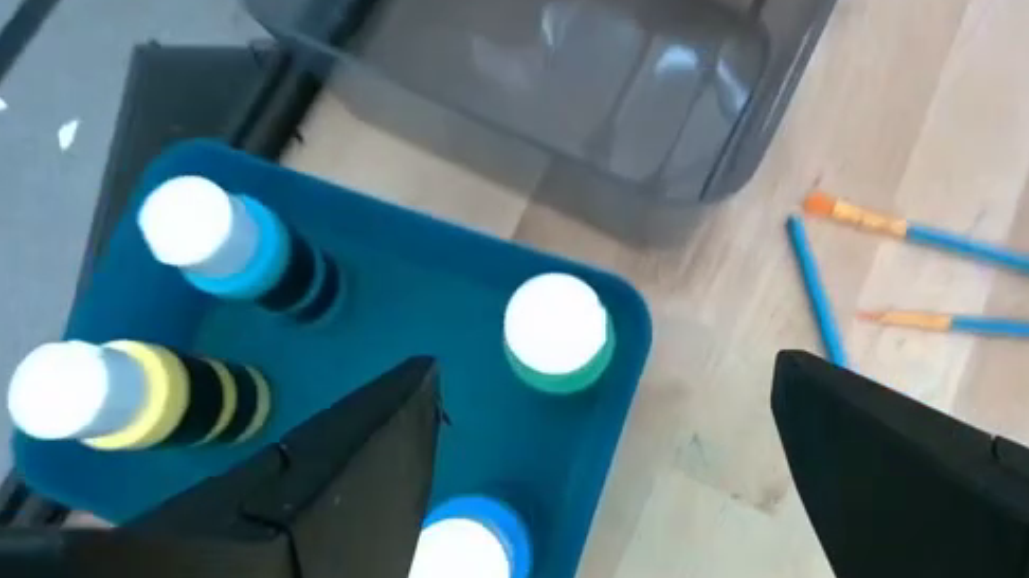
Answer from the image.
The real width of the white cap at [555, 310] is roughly 0.03 m.
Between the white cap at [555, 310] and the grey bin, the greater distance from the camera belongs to the grey bin.
